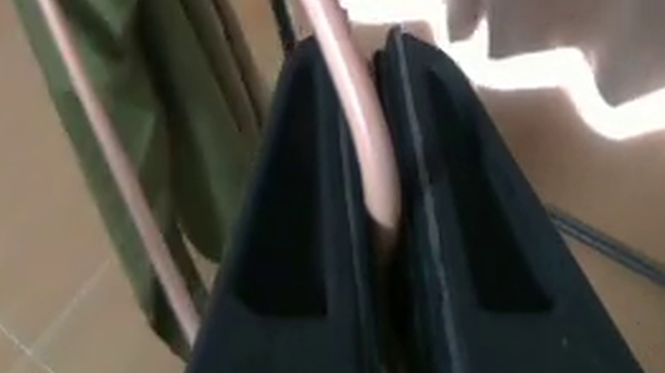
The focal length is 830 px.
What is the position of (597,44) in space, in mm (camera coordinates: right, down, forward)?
(361, -194, 1109)

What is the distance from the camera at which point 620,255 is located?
1034 mm

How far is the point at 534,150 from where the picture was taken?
112.1cm

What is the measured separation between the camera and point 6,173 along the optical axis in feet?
4.244

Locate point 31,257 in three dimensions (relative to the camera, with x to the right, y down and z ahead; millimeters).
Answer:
(-449, 105, 1228)

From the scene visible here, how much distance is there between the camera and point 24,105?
1.337 meters

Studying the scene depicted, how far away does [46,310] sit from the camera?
46.75 inches

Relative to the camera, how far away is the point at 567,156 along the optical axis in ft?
3.629

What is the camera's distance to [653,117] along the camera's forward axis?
110.6 centimetres

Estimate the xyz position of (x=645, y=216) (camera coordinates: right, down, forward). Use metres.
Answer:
(0.394, 0.036, 1.051)

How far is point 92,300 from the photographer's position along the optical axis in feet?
3.874

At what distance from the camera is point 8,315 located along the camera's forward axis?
3.929 ft
